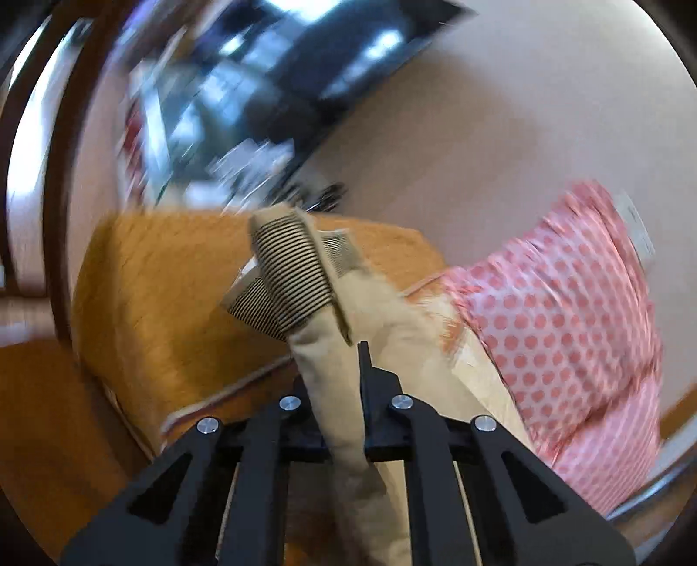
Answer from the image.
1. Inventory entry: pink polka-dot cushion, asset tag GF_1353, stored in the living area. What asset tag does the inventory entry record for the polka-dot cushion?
GF_1353
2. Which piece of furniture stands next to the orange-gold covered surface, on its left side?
A brown wooden chair stands next to it on the left.
3. How far do you reckon the point at <566, 386> is from the ribbed waistband at <292, 279>, in m? Number only.
0.577
4. Of the point at <536, 163> and the ribbed waistband at <292, 279>, which has the smaller depth?
ribbed waistband at <292, 279>
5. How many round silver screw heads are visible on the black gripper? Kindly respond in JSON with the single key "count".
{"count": 4}
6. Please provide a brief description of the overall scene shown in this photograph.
The photograph shows an indoor room seen past a black gripper, with a pale beige fabric item that has a dark striped band in front of it. Behind the fabric are an orange-gold covered surface and pink polka-dot padding, and part of a brown wooden chair is visible at the left. A dark, glossy screen-like panel and a plain pale wall appear in the background.
7. Relative to the camera, is the orange-gold cover at <166, 279> nearer than the point at <190, 185>? Reply YES or NO.
YES
